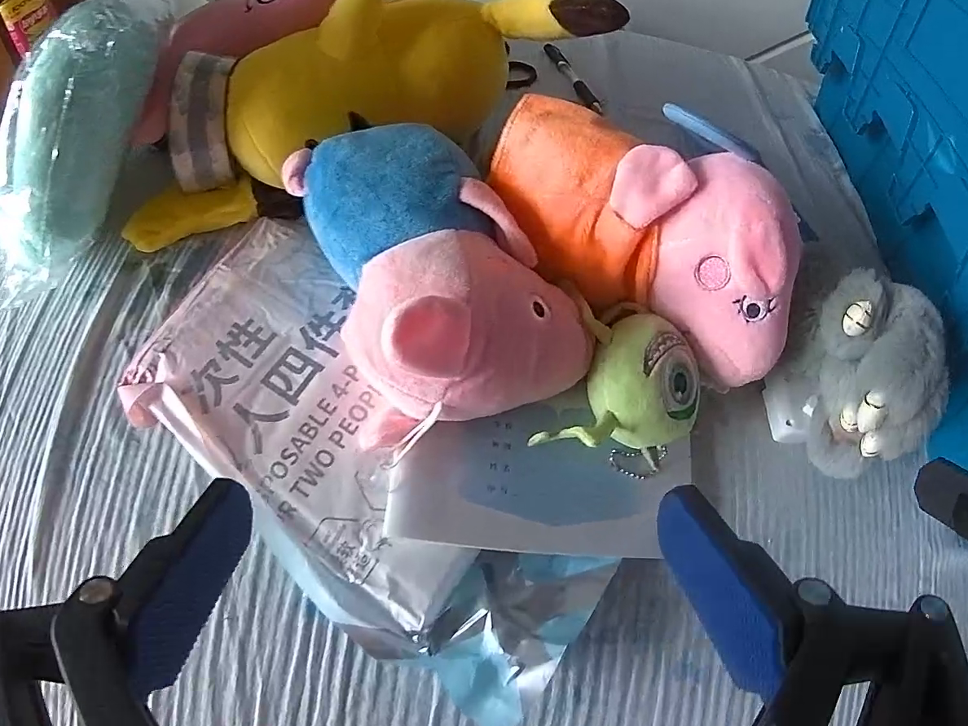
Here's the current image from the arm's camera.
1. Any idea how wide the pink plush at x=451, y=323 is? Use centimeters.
about 10.6 centimetres
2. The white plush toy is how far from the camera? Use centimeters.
about 18.9 centimetres
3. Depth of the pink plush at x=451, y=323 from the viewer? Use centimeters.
about 19.8 centimetres
